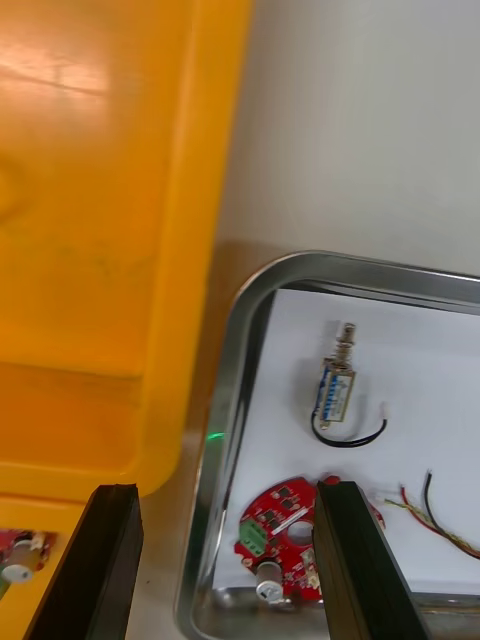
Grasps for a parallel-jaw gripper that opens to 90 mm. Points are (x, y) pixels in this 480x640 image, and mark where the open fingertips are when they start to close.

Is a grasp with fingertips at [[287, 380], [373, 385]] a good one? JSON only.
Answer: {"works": true}

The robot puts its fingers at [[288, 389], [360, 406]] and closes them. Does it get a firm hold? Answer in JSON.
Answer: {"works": true}

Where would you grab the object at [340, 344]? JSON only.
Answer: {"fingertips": [[298, 379], [360, 388]]}

